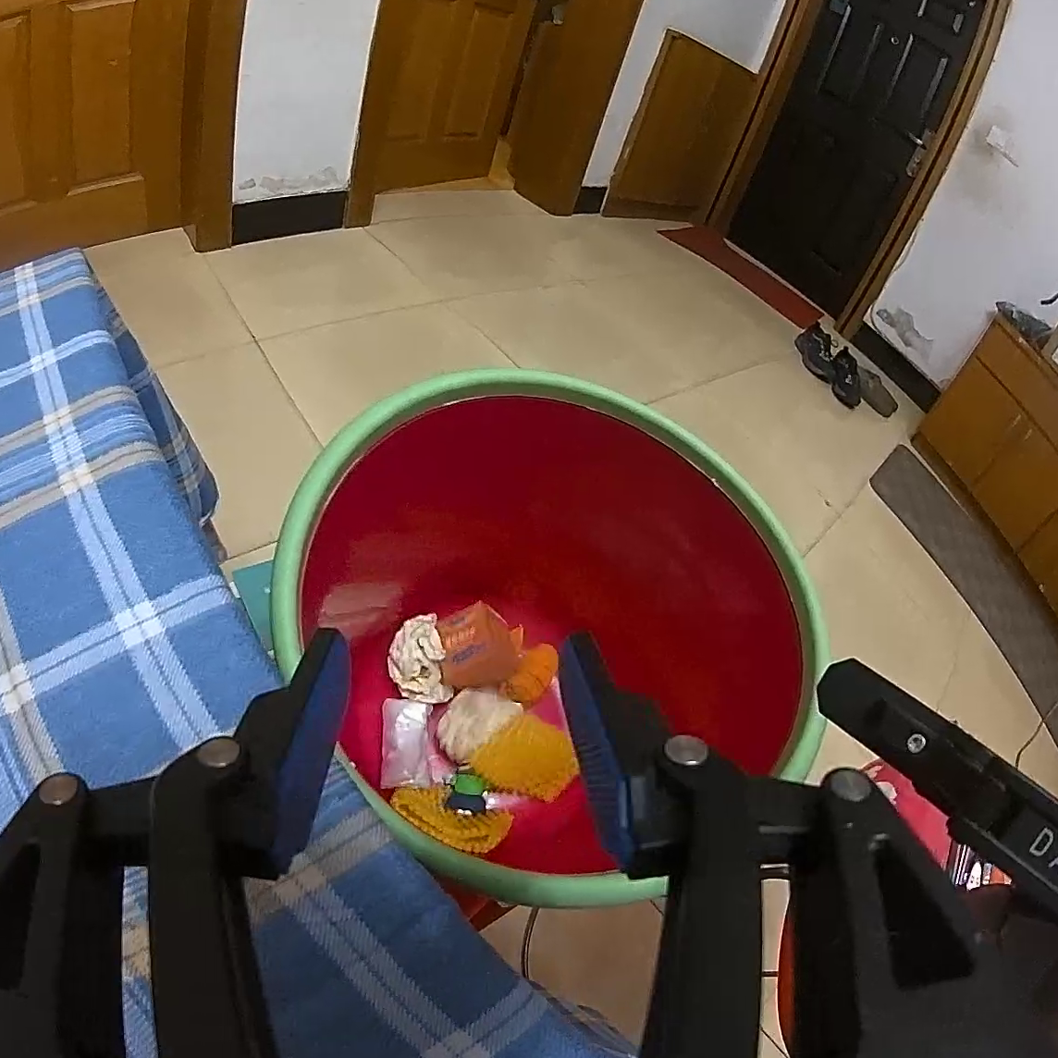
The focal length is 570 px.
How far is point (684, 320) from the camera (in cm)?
163.8
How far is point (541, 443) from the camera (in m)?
0.31
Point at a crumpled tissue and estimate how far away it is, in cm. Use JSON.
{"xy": [418, 645], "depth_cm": 40.4}
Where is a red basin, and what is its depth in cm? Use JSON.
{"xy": [592, 534], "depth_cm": 35.6}
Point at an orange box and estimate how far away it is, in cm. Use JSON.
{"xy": [475, 645], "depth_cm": 40.3}
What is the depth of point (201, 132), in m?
1.09
